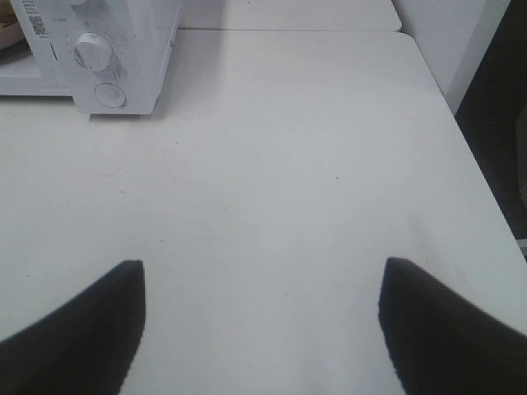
The lateral correction needed for the microwave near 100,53 is to the left.
The lateral correction needed for the small round button near 110,95 is to the left.
